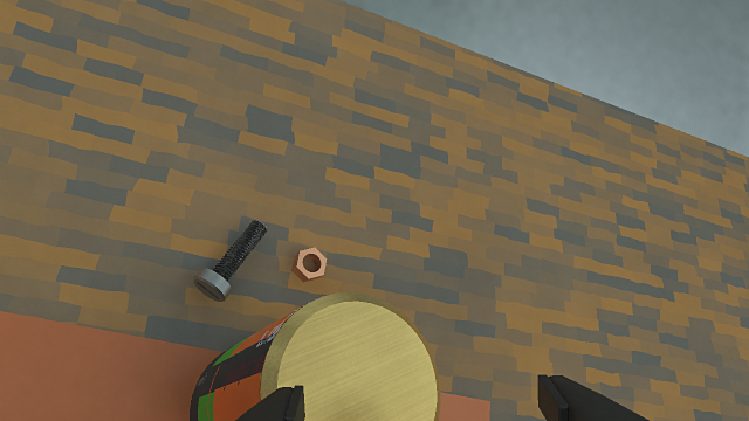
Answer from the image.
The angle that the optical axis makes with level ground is 57 deg.
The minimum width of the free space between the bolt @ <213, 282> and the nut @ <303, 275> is 0.021 meters.
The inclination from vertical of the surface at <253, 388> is 0 deg.
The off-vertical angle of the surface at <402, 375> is 90 deg.
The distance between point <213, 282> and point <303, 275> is 0.053 meters.
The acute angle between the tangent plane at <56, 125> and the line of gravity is 90 deg.
